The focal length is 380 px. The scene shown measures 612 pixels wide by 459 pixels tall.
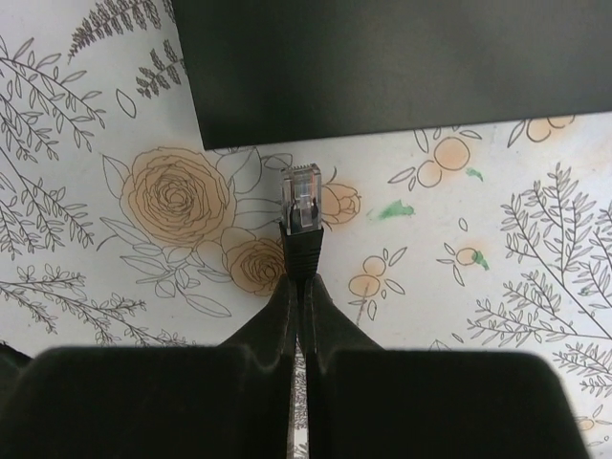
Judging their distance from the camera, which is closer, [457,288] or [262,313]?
[262,313]

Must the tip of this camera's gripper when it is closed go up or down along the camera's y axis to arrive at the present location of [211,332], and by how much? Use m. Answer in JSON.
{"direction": "down", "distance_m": 0.025}

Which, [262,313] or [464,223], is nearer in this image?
[262,313]

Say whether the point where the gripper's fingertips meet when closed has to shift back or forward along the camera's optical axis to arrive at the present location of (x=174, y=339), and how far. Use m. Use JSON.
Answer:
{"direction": "forward", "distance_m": 0.019}

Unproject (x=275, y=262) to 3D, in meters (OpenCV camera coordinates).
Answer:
(-0.012, 0.011, 0.149)

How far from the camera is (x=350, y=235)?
144mm

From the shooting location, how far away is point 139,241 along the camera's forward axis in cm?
14.5

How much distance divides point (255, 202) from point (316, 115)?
49mm

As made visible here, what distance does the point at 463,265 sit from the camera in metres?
0.150

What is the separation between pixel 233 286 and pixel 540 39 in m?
0.128

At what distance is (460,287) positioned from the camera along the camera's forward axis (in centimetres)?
15.5

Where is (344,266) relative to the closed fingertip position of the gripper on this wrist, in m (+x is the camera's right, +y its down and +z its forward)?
(0.017, -0.006, 0.001)

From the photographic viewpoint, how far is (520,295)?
0.514 feet

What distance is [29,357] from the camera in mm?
174

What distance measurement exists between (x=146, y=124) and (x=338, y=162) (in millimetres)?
66

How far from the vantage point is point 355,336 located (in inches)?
3.38

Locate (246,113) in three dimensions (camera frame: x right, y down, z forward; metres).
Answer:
(-0.016, -0.031, 0.098)

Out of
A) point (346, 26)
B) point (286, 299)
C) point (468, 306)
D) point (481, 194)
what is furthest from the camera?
point (468, 306)

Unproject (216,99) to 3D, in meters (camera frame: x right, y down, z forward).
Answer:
(-0.023, -0.034, 0.096)

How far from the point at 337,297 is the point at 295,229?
5.0 centimetres

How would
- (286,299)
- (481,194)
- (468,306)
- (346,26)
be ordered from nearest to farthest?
1. (346,26)
2. (286,299)
3. (481,194)
4. (468,306)

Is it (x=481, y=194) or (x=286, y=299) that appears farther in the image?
(x=481, y=194)

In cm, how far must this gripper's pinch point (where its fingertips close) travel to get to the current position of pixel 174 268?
5.2

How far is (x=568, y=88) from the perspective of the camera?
0.100 metres

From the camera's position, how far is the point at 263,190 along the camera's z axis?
0.135 m

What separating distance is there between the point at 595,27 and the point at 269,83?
0.080 m
